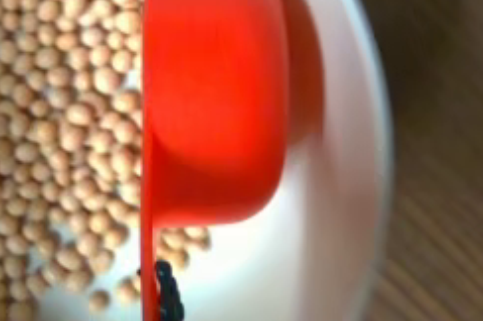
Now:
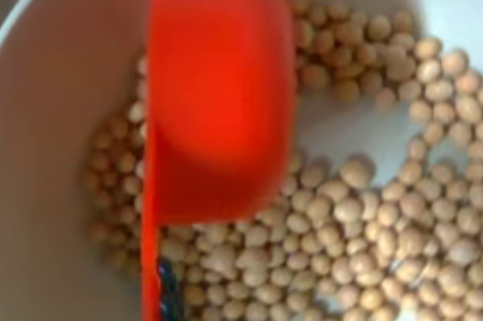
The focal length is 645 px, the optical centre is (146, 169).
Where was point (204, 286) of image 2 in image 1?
out of view
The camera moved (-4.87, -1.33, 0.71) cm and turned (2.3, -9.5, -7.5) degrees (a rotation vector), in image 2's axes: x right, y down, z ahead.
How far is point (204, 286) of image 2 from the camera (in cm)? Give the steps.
Match in image 1: out of view, so can't triangulate
Depth ≈ 19.4 cm
